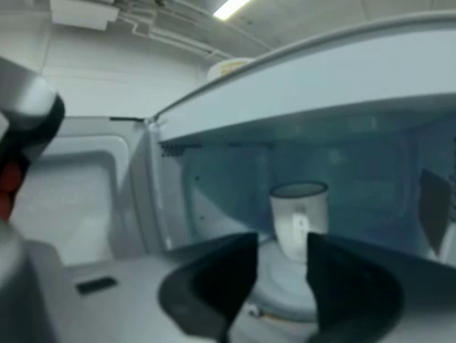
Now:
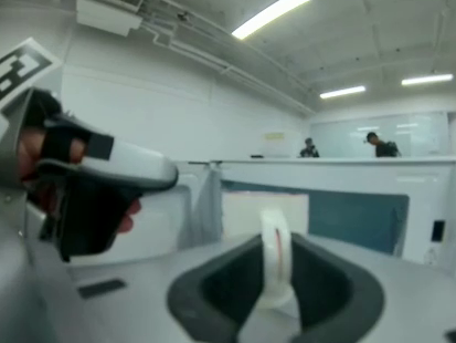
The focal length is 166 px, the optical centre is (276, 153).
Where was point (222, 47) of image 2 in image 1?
[205, 31]
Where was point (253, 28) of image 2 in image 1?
[235, 7]
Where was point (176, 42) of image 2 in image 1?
[155, 30]
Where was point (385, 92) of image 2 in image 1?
hidden
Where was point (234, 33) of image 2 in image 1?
[216, 14]
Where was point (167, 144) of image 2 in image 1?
hidden
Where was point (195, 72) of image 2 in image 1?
[179, 60]
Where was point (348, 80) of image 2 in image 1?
hidden
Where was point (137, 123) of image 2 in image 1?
hidden
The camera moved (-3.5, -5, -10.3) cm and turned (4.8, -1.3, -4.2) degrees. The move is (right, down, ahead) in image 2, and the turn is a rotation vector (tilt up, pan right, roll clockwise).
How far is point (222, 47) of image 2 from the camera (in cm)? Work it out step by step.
In image 1: (205, 31)
Lens distortion: too large to triangulate
Depth ≈ 322.9 cm
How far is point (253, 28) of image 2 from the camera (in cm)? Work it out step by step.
In image 1: (235, 7)
Lens distortion: too large to triangulate
Depth ≈ 197.3 cm
